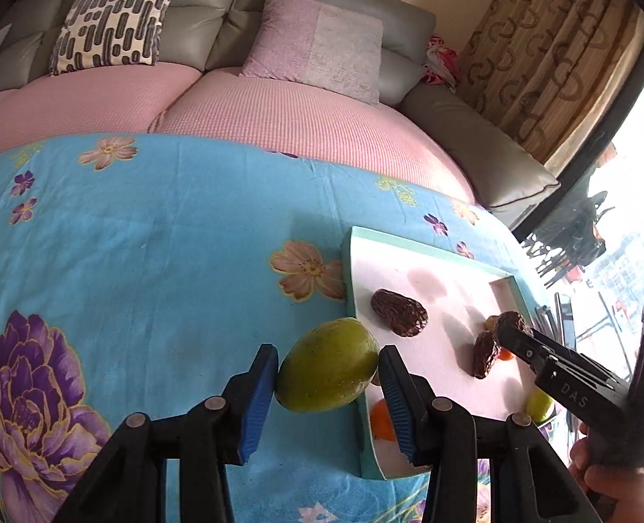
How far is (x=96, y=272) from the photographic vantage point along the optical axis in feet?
0.584

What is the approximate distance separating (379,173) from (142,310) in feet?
1.330

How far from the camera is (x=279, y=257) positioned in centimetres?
26.3

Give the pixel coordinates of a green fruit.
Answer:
(327,366)

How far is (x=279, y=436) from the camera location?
6.33 inches

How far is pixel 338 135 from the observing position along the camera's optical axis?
1.591 ft

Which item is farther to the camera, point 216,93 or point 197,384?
point 216,93

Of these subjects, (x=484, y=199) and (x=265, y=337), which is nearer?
(x=265, y=337)

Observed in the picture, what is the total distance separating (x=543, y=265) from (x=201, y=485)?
1.667 metres

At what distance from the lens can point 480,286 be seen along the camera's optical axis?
1.153 ft

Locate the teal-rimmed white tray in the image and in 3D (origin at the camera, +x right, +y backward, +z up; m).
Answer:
(348, 271), at (0.024, -0.250, -0.009)

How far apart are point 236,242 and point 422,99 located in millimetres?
936

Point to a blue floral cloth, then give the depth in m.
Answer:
(163, 240), 0.224 m

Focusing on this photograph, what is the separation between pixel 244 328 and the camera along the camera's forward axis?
0.205 metres

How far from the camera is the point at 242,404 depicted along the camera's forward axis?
0.072 meters

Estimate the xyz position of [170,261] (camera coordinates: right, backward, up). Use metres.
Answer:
(-0.132, -0.215, 0.001)

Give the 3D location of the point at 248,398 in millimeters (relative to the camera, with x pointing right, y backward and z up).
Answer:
(-23, -75, -41)

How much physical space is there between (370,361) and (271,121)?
0.455 m

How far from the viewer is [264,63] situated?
57.5 cm

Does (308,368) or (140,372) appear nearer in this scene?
(308,368)
